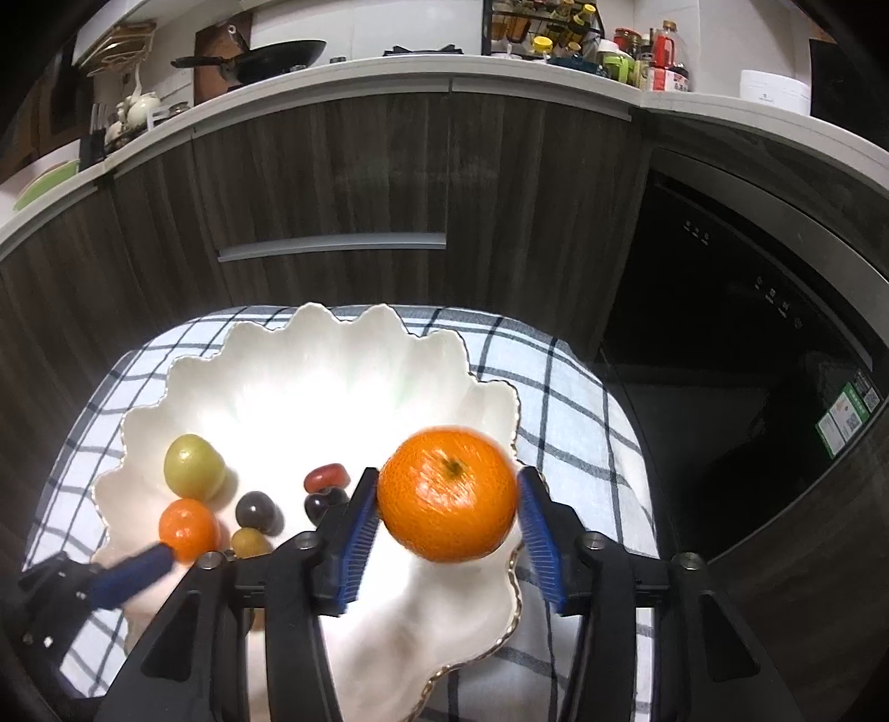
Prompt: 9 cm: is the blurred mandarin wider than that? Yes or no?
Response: no

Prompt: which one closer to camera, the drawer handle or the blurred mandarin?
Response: the blurred mandarin

